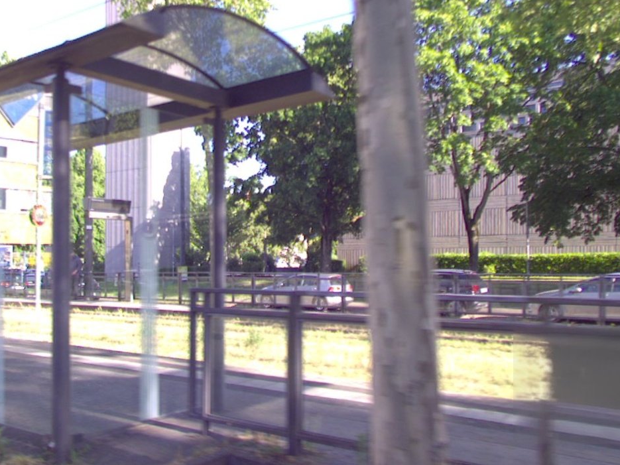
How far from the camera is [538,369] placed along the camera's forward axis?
8.62 meters

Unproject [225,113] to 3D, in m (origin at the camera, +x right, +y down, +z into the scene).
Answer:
(-0.65, -0.88, 5.00)

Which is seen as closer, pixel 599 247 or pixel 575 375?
pixel 575 375

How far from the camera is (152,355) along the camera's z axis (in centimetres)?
993

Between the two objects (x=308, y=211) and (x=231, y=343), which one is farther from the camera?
(x=308, y=211)

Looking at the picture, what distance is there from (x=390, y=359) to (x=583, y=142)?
1144 inches

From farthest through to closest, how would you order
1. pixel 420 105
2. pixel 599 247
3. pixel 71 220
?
pixel 599 247 → pixel 71 220 → pixel 420 105

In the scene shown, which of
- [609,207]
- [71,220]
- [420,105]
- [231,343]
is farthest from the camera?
[609,207]

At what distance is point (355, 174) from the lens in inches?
1193

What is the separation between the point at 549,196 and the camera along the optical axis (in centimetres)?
3665

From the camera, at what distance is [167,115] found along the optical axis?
18.0 feet

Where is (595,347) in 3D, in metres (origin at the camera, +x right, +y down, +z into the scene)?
(4.38, 1.75, 10.81)

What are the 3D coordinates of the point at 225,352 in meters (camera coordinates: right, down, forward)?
(-1.39, 1.90, 10.63)

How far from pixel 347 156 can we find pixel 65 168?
2760 centimetres

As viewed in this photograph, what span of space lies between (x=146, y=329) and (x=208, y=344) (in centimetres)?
367

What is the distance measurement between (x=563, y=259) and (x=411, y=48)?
156 ft

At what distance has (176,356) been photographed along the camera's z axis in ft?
32.3

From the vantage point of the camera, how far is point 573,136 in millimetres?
35778

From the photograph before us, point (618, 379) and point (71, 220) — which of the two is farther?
point (618, 379)

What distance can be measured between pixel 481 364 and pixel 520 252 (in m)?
43.0

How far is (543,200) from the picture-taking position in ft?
119

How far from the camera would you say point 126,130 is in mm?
5862

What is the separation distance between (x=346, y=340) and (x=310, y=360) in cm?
253
